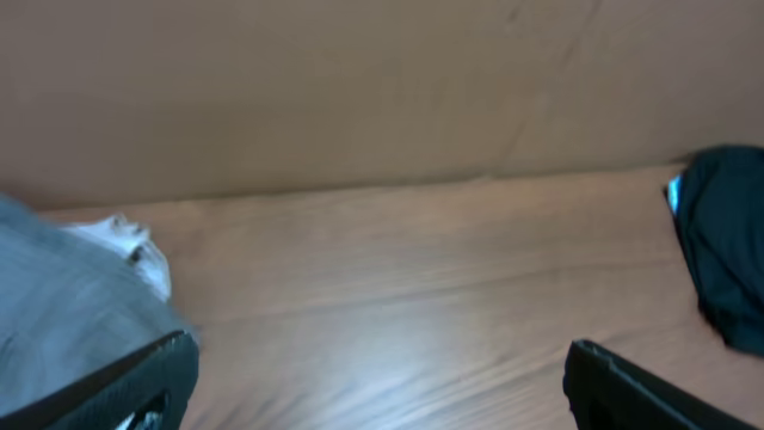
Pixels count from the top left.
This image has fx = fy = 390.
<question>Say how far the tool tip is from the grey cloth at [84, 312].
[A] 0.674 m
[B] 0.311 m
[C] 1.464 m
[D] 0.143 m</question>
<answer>B</answer>
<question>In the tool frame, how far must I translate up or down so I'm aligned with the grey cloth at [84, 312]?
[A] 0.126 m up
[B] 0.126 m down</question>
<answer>B</answer>
